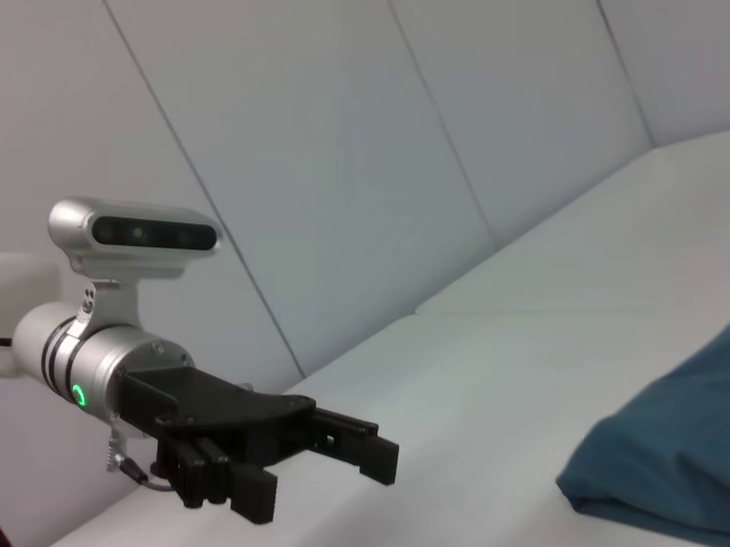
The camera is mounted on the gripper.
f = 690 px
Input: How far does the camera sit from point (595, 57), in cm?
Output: approximately 121 cm
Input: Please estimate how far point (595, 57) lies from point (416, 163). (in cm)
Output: approximately 41 cm
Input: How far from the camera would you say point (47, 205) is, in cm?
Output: approximately 83 cm
